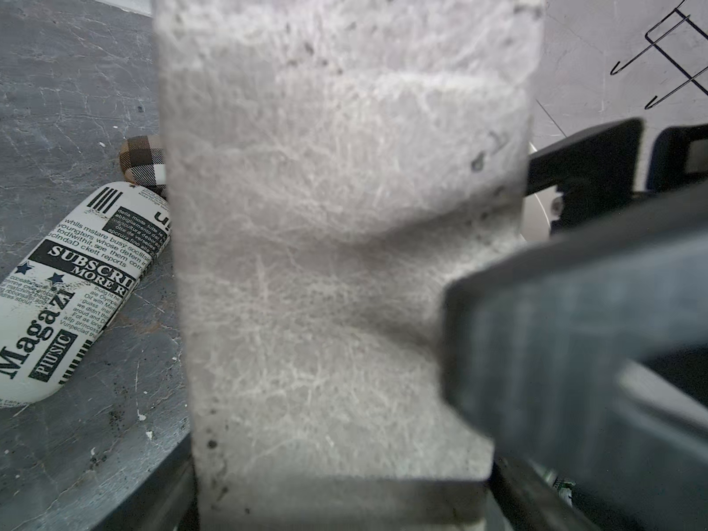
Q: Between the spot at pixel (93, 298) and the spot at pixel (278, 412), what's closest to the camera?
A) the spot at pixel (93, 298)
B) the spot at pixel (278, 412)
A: B) the spot at pixel (278, 412)
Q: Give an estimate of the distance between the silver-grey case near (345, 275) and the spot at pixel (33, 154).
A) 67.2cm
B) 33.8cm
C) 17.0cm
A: B) 33.8cm
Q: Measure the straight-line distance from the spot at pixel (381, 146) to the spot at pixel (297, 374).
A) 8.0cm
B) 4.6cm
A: B) 4.6cm
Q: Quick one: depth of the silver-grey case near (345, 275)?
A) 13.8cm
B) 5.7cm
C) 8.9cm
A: B) 5.7cm
